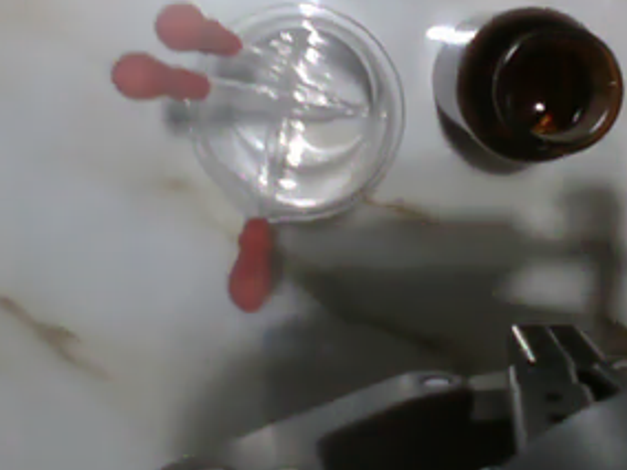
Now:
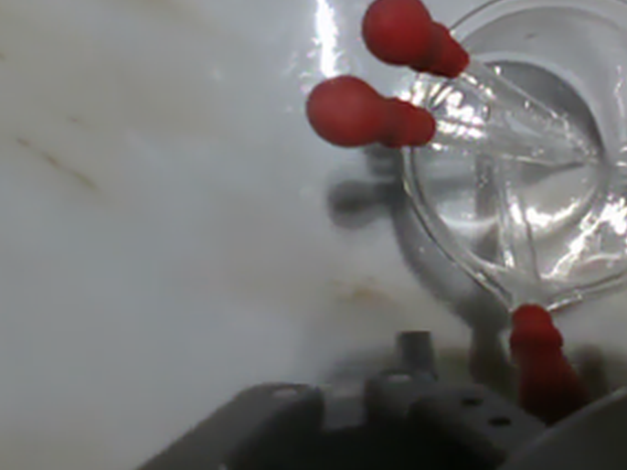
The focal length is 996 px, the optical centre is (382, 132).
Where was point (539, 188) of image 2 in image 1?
[317, 129]
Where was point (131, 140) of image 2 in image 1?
[17, 37]
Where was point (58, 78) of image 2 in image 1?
out of view
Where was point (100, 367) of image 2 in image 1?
out of view
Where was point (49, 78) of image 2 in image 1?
out of view
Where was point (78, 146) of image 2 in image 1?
out of view
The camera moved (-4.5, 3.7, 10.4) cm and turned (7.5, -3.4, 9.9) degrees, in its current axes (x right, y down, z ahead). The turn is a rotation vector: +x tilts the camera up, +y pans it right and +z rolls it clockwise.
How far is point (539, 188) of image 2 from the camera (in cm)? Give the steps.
Match in image 1: (317, 129)
Lens distortion: small
Corrected for the turn = (317, 129) rotated by (-7.5, 3.4, -9.9) degrees = (387, 266)
Disparity in x = 387 - 539 = -152 px
Pixels from centre = 387 - 382 = 5 px
Depth = (focal length * move right - pixels from centre * move ahead) / disparity = (996 * (-4.5) - 5 * 10.4) / (-152) = (-4482 - 52) / (-152) = -4534 / (-152) = 29.8 cm
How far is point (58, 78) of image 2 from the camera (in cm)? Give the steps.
Match in image 1: out of view, so can't triangulate
Depth by eye ≈ 30.8 cm
